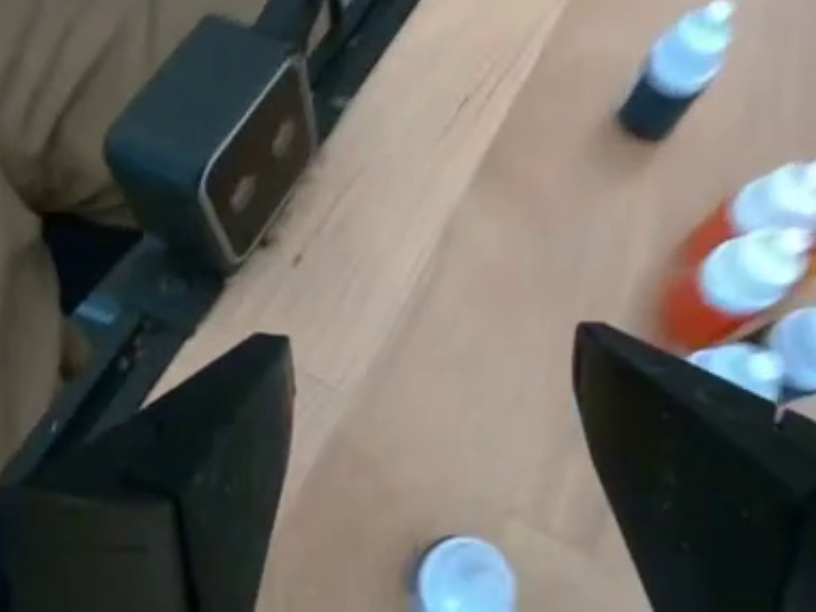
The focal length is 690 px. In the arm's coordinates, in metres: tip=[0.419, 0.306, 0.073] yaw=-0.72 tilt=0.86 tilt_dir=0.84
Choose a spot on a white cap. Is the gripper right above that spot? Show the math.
White cap: pixel (463, 576)
Going straight down, the gripper lands at: (406, 442)
Gap right in the picture ≈ 0.008 m
Gap up in the picture ≈ -0.032 m
Picture right, in the arm's axes = (cos(yaw), sin(yaw)) = (cos(-0.72), sin(-0.72)) = (0.752, -0.659)
Picture up, in the arm's axes = (-sin(yaw), cos(yaw)) = (0.659, 0.752)
Move = gap right × picture right + gap up × picture up = 0.008 × (0.752, -0.659) + (-0.032) × (0.659, 0.752) = (-0.015, -0.029) m
New position = tip + move = (0.419, 0.306) + (-0.015, -0.029) = (0.404, 0.277) m
Distance to move = √((-0.015)² + (-0.029)²) = 0.033 m
Lined up (within 0.02 m)? 0.033 ≥ 0.02, so no
